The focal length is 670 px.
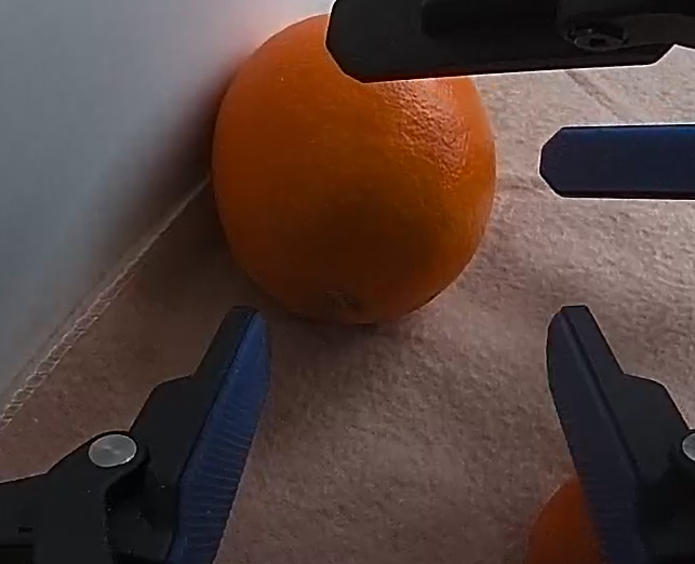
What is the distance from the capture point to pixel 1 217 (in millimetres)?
101

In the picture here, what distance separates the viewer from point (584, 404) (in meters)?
0.10

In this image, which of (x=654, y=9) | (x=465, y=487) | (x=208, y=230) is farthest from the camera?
(x=208, y=230)

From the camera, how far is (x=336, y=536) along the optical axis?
0.13 meters

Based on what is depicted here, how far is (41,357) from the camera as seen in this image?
12.9 cm

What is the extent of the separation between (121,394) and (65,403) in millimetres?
12

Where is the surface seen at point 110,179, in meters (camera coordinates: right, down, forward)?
(-0.049, -0.019, 0.129)

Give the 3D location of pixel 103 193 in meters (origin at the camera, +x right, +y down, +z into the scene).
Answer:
(-0.050, -0.016, 0.128)

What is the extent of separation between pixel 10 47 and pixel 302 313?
0.08 meters

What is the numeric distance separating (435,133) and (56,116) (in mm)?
70

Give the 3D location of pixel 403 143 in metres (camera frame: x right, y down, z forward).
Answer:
(0.010, -0.026, 0.121)

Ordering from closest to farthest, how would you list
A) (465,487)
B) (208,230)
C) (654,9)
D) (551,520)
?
(654,9) < (551,520) < (465,487) < (208,230)

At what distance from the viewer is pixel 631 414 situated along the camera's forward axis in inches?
3.38

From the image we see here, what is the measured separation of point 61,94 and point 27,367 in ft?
0.20

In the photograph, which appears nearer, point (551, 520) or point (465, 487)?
point (551, 520)

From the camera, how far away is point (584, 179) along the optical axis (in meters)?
0.16

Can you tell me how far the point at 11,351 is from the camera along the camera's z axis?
0.400 ft

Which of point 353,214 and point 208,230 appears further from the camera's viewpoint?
point 208,230

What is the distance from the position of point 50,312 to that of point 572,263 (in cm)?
13.0

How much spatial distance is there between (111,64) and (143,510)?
7.6cm

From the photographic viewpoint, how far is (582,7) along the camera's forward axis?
0.238 ft

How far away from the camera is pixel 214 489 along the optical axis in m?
0.09

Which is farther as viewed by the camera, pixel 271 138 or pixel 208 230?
pixel 208 230
